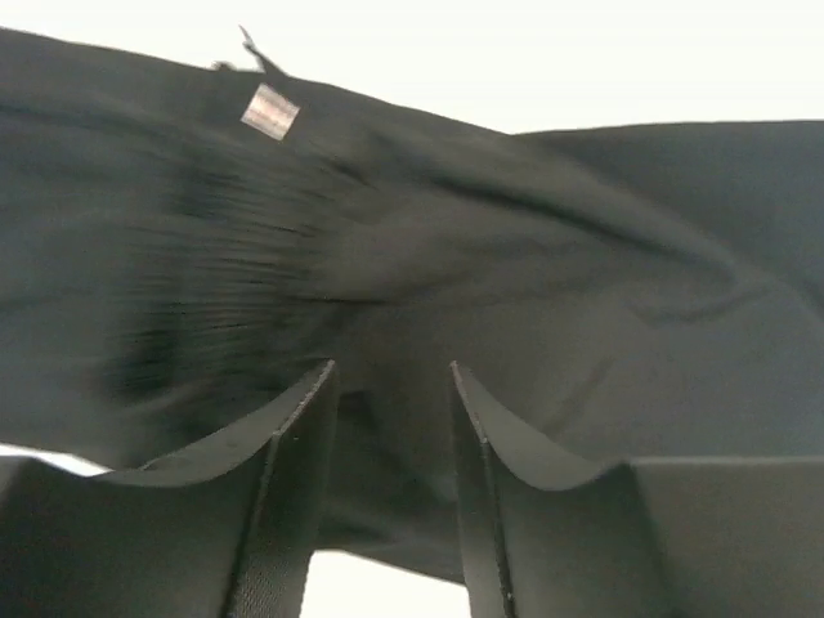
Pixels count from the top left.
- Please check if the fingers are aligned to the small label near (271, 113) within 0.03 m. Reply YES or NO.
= NO
